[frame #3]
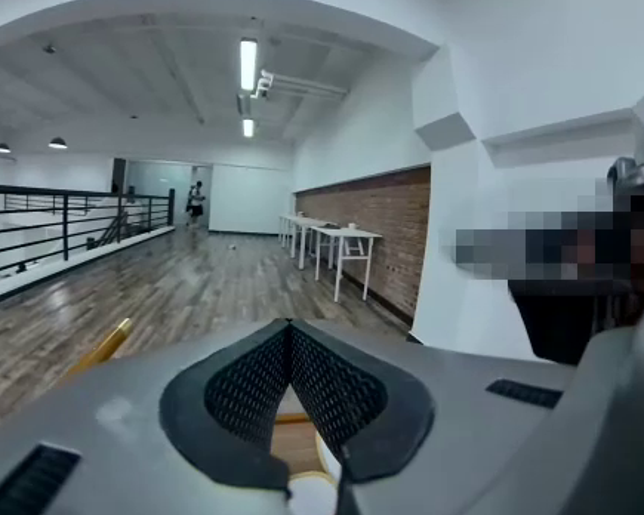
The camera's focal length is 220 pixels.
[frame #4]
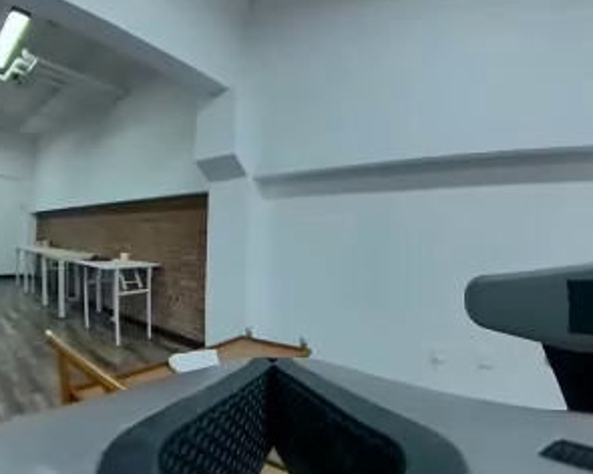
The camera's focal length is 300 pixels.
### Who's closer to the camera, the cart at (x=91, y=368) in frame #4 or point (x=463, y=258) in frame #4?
The cart at (x=91, y=368) in frame #4.

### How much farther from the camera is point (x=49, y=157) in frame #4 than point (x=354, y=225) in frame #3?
140 centimetres.

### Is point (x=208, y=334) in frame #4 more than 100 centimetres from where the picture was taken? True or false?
True.

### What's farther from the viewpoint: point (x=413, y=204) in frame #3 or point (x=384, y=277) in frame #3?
Point (x=384, y=277) in frame #3.

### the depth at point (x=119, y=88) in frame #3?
260 centimetres.

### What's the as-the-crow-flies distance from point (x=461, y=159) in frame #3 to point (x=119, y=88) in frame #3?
589 centimetres.

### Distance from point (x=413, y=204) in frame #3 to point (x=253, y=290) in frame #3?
188 centimetres.

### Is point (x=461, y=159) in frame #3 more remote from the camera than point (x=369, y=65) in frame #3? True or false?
False.

